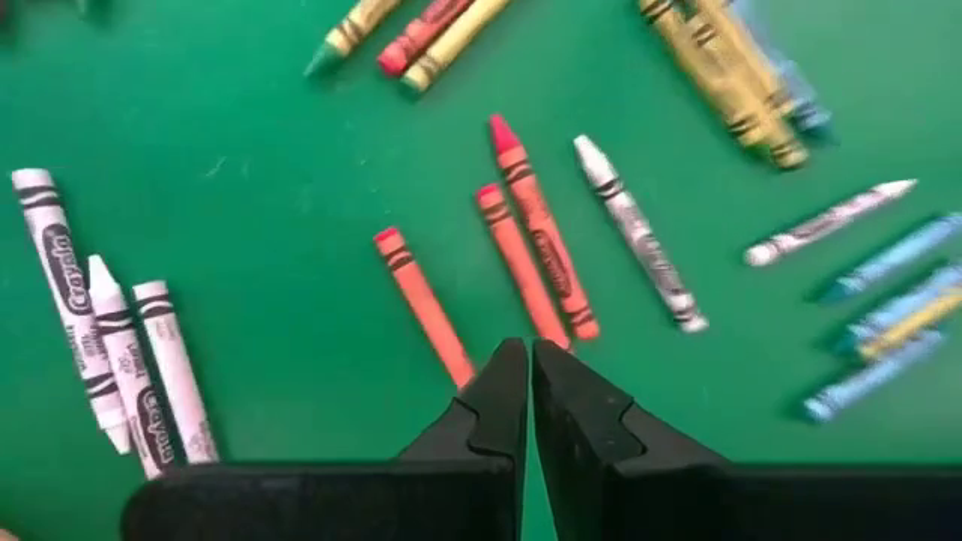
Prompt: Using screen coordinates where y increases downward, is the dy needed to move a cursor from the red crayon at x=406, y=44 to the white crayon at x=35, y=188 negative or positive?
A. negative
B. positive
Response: B

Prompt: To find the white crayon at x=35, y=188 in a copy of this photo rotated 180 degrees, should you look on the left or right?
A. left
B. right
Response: B

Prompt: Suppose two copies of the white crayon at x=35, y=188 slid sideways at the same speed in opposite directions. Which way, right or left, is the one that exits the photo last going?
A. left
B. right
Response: B

